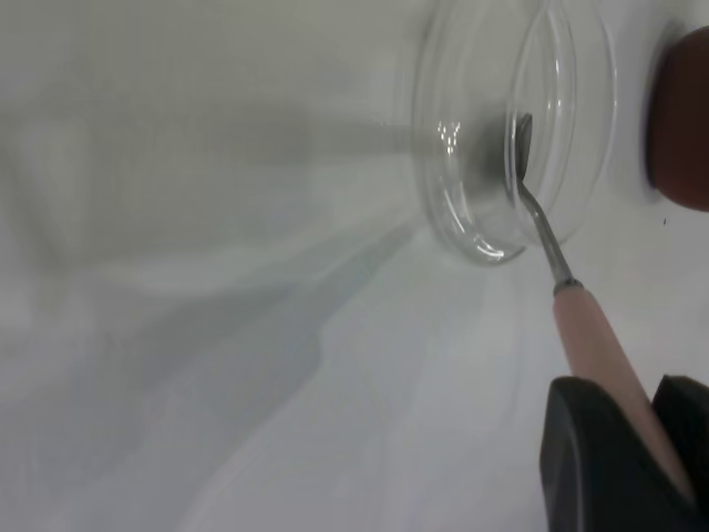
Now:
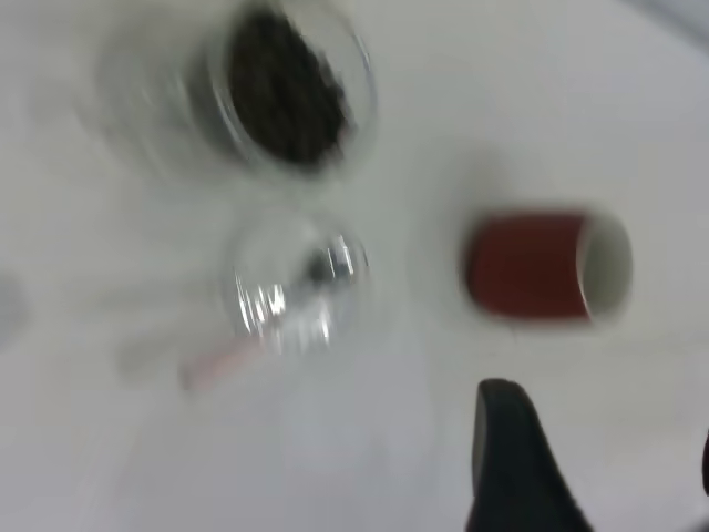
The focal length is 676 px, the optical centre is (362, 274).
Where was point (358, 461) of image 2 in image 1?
[518, 402]
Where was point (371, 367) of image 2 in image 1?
[546, 265]
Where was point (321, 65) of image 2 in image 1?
out of view
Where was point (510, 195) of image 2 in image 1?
[688, 15]
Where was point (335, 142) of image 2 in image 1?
out of view
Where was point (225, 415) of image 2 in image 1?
[388, 354]
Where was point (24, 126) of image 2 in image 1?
out of view
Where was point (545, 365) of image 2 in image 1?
[677, 255]
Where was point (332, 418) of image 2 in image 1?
[502, 344]
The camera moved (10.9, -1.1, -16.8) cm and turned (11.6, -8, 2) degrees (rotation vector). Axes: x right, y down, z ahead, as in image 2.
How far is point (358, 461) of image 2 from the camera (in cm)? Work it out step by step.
Match in image 1: (518, 402)
Lens distortion: small
Without the rotation = (518, 402) rotated by (-11.6, 8, -2) degrees = (643, 553)
Shift in x = 643 - 358 = 285 px
Pixels from centre = 643 - 362 = 281 px
Depth = (focal length · move right - pixels from centre · move ahead) / shift = (676 · 10.9 - 281 · (-16.8)) / 285 = (7368.4 - (-4720.8)) / 285 = 12089.2 / 285 = 42.4 cm
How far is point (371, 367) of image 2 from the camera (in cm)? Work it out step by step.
Match in image 1: (546, 265)
Lens distortion: small
Without the rotation = (546, 265) rotated by (-11.6, 8, -2) degrees = (659, 398)
Shift in x = 659 - 371 = 288 px
Pixels from centre = 659 - 362 = 297 px
Depth = (focal length · move right - pixels from centre · move ahead) / shift = (676 · 10.9 - 297 · (-16.8)) / 288 = (7368.4 - (-4989.6)) / 288 = 12358 / 288 = 42.9 cm
